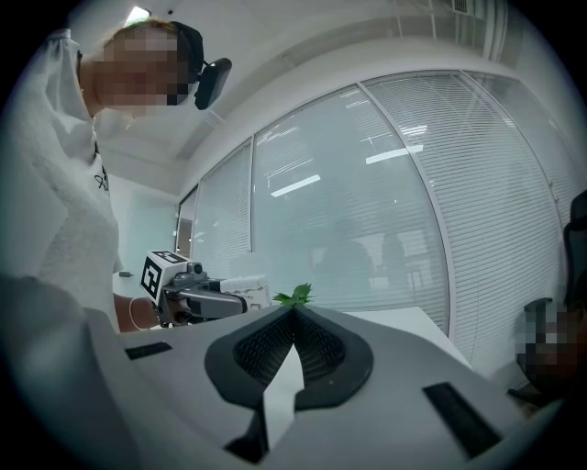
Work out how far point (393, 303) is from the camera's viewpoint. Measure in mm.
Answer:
Approximately 507 mm
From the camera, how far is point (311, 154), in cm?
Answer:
Approximately 82.7 cm
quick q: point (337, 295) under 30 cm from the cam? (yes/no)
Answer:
No
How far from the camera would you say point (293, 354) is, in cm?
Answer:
Approximately 29.8 cm
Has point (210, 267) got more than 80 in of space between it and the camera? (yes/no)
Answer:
No
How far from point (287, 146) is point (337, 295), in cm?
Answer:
Approximately 104.9 cm
